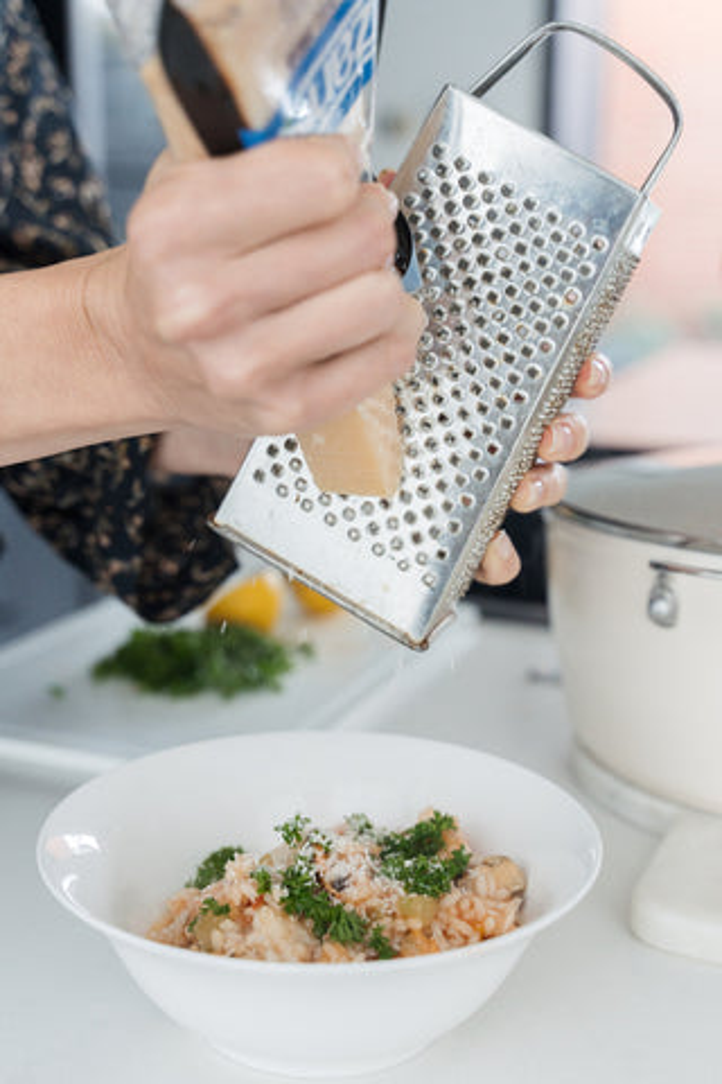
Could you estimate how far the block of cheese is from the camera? It's 65.9 cm away.
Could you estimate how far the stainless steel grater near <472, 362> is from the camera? It's 70.4 cm away.
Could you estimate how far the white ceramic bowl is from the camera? It's 76.0 cm away.
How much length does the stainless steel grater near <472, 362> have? Maybe 22.8 cm.
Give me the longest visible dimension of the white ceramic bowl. It measures roughly 20.1 cm.
